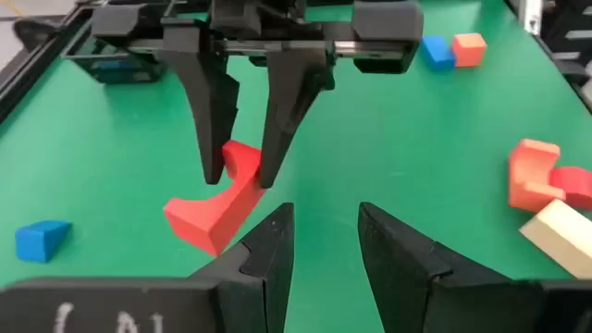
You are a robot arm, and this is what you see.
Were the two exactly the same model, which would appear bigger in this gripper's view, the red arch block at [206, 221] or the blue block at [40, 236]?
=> the red arch block
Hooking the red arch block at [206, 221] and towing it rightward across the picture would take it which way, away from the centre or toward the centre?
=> toward the centre
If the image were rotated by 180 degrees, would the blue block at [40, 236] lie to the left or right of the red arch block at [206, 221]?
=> right
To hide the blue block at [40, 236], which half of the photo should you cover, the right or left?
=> left
